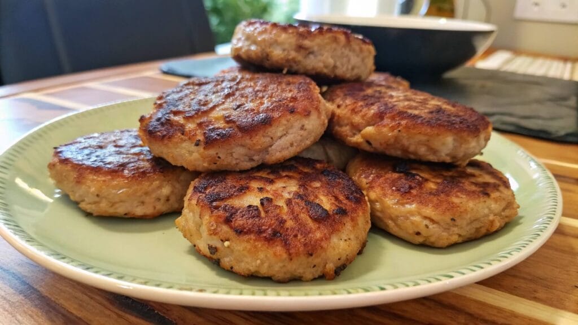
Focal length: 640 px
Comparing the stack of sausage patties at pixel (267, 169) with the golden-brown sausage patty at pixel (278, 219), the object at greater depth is the stack of sausage patties.
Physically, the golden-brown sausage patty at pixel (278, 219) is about 7cm in length.
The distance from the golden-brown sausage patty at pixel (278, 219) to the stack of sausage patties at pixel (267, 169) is 4cm.
